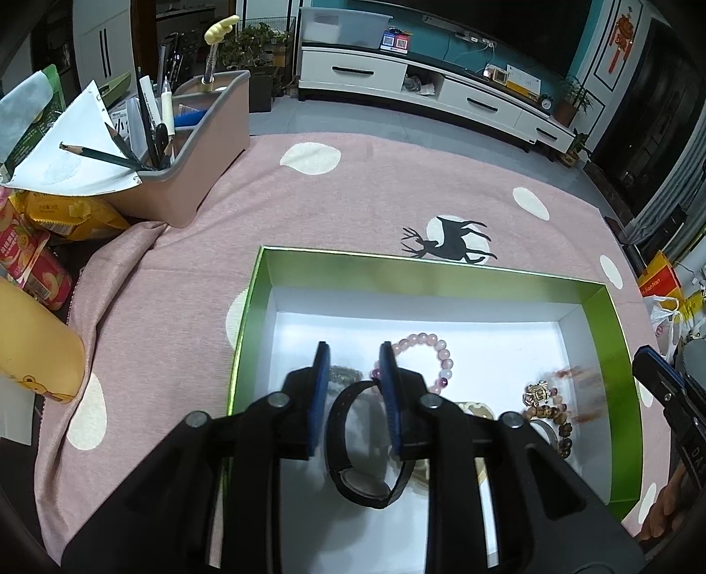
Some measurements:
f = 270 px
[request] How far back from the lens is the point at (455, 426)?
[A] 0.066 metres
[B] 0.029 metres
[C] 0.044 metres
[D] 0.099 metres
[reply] [A] 0.066 metres
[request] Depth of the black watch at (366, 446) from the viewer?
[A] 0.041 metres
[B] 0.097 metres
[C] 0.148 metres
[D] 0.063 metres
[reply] [C] 0.148 metres
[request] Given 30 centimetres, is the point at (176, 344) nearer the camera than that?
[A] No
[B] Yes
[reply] [B] Yes
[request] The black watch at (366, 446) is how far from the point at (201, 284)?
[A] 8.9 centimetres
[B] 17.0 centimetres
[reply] [B] 17.0 centimetres
